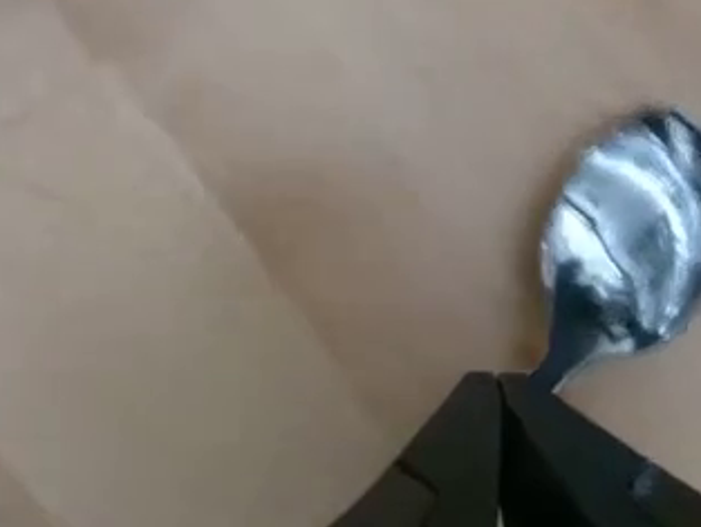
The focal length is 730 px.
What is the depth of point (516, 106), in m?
0.108
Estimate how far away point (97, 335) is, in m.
0.101
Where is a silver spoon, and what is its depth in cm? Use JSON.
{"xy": [637, 234], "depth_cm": 10.2}
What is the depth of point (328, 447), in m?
0.107
